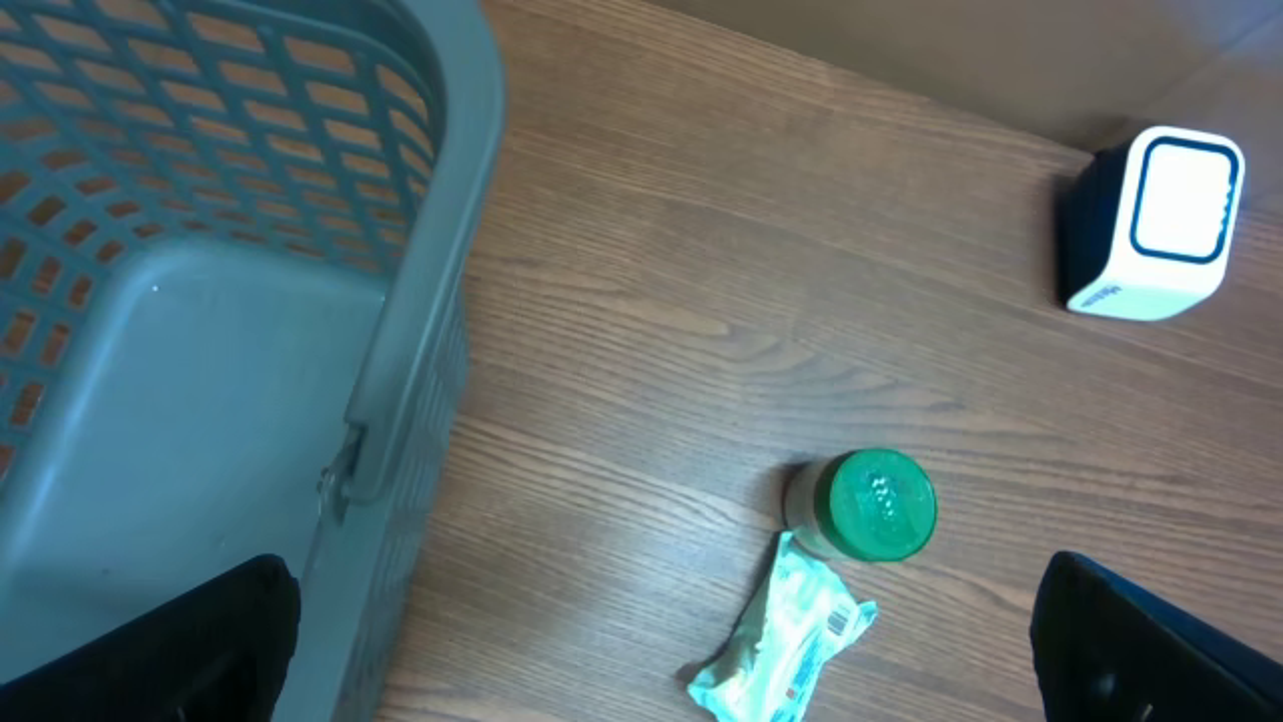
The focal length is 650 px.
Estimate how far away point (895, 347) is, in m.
0.49
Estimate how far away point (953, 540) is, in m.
0.46
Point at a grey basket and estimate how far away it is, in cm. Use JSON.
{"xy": [251, 141], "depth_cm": 30.2}
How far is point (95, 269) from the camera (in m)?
0.38
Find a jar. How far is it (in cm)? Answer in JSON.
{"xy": [863, 494], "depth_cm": 37.3}
